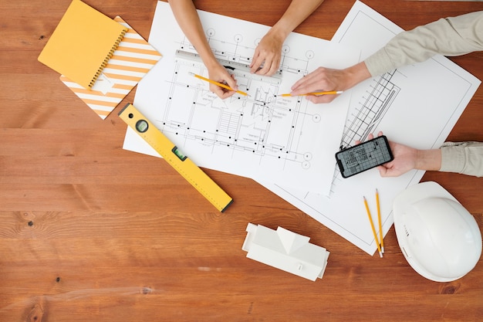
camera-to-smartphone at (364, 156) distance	1.36m
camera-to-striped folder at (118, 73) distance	1.38m
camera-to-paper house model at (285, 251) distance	1.31m
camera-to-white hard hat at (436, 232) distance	1.22m
